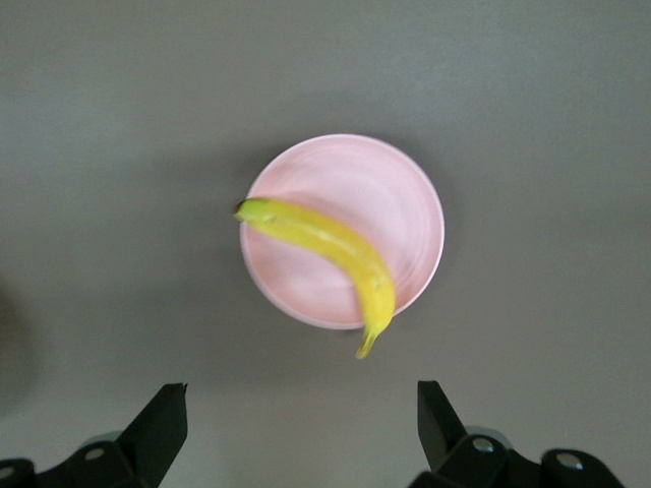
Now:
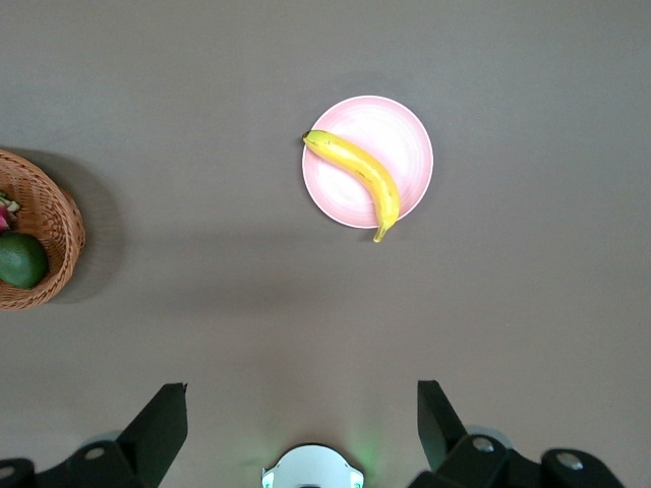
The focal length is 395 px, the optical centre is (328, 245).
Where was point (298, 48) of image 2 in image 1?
[219, 62]
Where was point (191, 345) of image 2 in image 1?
hidden
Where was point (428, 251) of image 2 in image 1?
[443, 347]
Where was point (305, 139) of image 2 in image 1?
[238, 215]
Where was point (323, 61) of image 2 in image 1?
[261, 80]
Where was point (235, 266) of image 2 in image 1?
[174, 373]
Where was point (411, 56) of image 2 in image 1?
[401, 59]
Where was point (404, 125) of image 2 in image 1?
[396, 173]
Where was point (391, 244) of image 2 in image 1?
[387, 343]
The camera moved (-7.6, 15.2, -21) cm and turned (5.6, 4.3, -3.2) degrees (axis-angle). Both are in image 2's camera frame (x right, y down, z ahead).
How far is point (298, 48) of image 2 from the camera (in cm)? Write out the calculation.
In image 1: (219, 62)
Lens distortion: small
Without the rotation = (219, 62) rotated by (-5.6, -4.3, 3.2) degrees = (201, 97)
Parallax in x = 201 − 298 = -97 px
Pixels from centre = 201 − 328 = -127 px
Depth = (focal length × move right − pixels from centre × move ahead) ÷ parallax = (395 × (-7.6) − (-127) × (-21)) ÷ (-97) = (-3002 − 2667) ÷ (-97) = -5669 ÷ (-97) = 58.4 cm
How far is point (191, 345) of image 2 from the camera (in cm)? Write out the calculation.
In image 1: hidden, so can't triangulate
Estimated depth ≈ 68.0 cm
